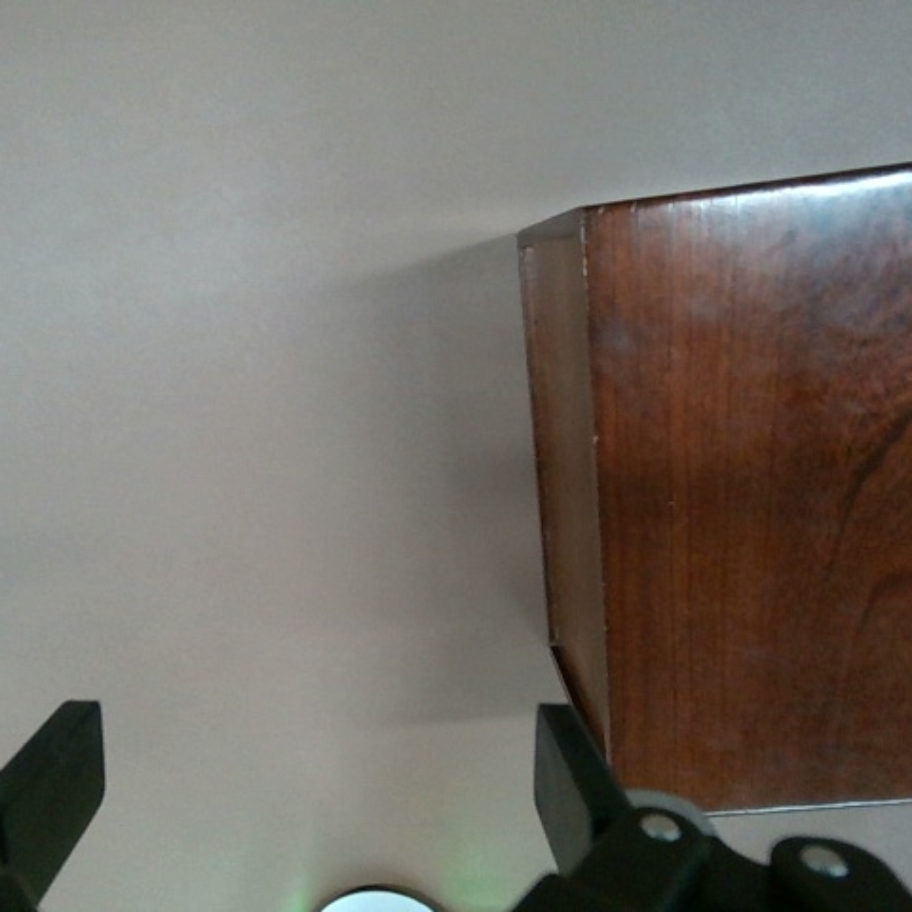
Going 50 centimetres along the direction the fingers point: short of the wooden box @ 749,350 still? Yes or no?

No.

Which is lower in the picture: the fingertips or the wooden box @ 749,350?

The fingertips.

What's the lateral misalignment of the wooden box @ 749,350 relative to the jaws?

Right: 19.8 centimetres.

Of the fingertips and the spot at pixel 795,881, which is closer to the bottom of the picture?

The spot at pixel 795,881.

